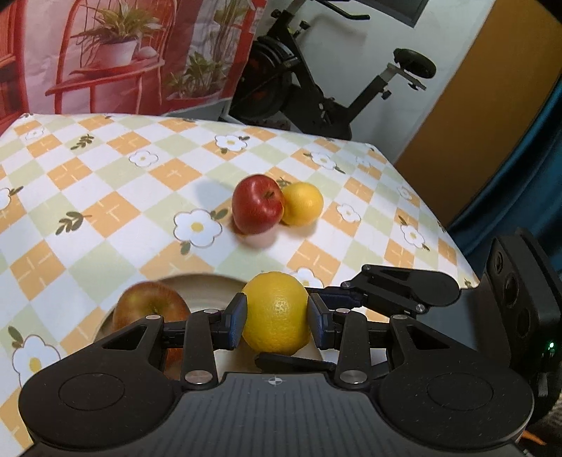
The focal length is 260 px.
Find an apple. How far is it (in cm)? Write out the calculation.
Location: (258, 200)
Opposite edges: (256, 174), (259, 233)
Apparent size = sqrt((259 - 256)^2 + (233 - 174)^2) = 59 px
True size: about 6.3 cm
Depth = focal length * true size / apparent size = 260 * 6.3 / 59 = 27.8 cm
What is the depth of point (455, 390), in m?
0.05
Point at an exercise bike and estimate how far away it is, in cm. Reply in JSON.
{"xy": [266, 89], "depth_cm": 121.0}
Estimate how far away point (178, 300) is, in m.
0.17
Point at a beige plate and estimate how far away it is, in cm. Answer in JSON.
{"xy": [202, 291], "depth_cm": 22.3}
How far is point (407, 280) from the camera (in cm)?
18.6
